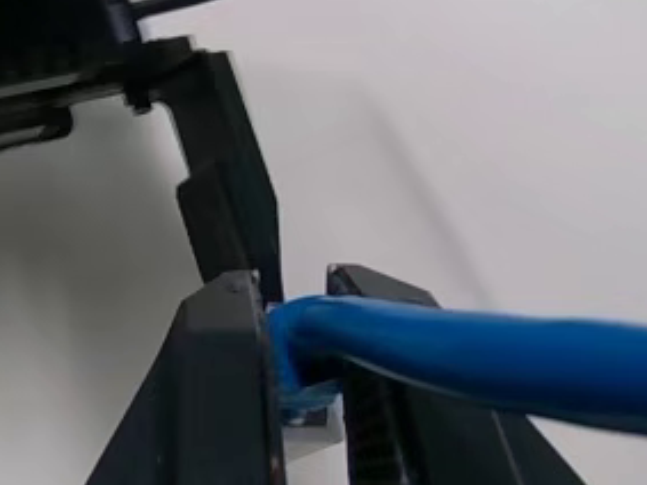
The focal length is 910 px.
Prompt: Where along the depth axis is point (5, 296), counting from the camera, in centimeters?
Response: 22.4cm.

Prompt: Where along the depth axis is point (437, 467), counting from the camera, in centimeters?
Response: 6.9cm.

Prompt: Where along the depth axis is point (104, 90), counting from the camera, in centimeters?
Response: 18.8cm.

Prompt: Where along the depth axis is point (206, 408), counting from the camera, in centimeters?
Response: 7.0cm.

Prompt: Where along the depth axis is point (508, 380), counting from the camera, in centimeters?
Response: 6.2cm.

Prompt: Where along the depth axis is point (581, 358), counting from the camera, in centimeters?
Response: 5.8cm.

